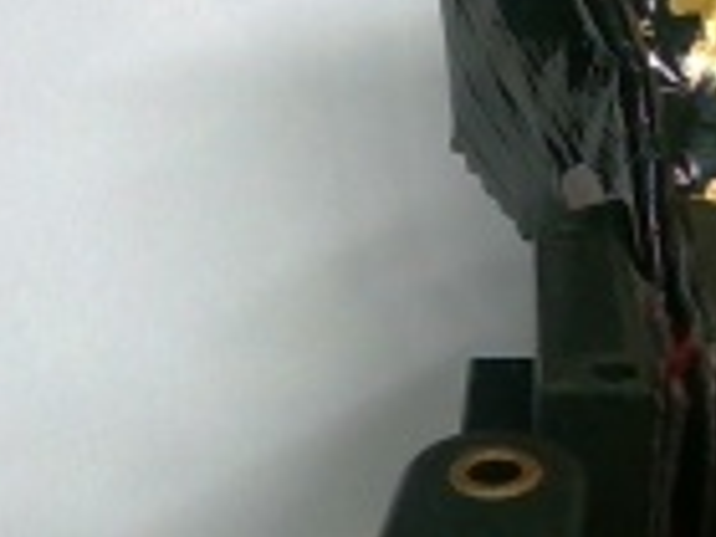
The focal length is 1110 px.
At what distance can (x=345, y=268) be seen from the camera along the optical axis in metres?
0.175

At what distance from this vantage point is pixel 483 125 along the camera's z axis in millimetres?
148

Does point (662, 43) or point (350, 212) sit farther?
point (350, 212)

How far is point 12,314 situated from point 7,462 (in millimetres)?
24

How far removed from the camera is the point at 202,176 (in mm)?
188

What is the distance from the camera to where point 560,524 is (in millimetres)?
66

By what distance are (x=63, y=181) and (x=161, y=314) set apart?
0.032 meters

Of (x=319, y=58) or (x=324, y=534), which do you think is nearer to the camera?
(x=324, y=534)

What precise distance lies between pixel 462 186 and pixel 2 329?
0.239 feet

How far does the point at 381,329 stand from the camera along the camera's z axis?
0.169m

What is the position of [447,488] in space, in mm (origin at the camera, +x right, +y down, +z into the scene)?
(6, 14, 71)

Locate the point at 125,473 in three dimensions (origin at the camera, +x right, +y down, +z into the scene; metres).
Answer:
(-0.031, 0.028, 0.160)

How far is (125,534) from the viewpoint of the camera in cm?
15.5

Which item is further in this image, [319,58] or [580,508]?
[319,58]

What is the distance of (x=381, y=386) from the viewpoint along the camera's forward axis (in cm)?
16.3

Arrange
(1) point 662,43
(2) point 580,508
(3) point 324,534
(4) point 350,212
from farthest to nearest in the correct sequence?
(4) point 350,212 > (3) point 324,534 > (1) point 662,43 > (2) point 580,508

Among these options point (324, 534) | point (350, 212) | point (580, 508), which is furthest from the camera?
point (350, 212)

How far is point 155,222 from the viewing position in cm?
18.4

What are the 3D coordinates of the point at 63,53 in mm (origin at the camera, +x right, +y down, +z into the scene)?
(-51, -38, 206)

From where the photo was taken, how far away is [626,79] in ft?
0.331

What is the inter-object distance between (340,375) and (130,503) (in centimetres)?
3.3

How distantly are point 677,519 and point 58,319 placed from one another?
0.379 ft
